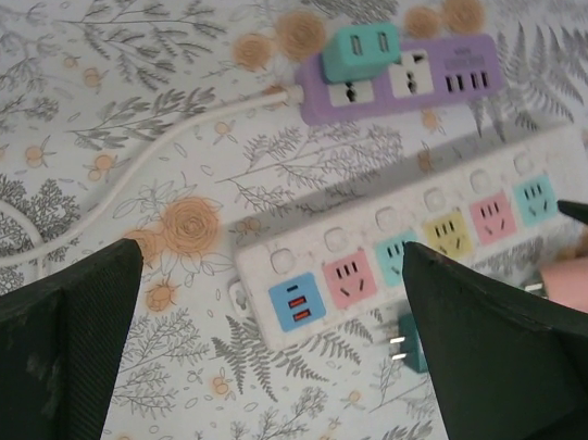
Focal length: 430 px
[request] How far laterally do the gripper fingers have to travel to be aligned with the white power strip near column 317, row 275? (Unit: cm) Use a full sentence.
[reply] The left-right offset of the white power strip near column 317, row 275 with respect to the end effector is 3.5 cm to the right.
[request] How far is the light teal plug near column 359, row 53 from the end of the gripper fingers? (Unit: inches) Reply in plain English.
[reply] Straight-line range from the fingertips to the light teal plug near column 359, row 53: 6.6 in.
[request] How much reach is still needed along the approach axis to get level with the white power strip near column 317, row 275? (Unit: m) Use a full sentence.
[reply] The approach depth from the fingertips to the white power strip near column 317, row 275 is about 0.071 m.
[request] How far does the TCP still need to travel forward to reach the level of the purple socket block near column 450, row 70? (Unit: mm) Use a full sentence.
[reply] The approach depth from the fingertips to the purple socket block near column 450, row 70 is about 205 mm.
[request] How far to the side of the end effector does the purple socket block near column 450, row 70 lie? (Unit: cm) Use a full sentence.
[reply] For the fingers to line up with the purple socket block near column 450, row 70, the hand should shift 13.8 cm to the right.
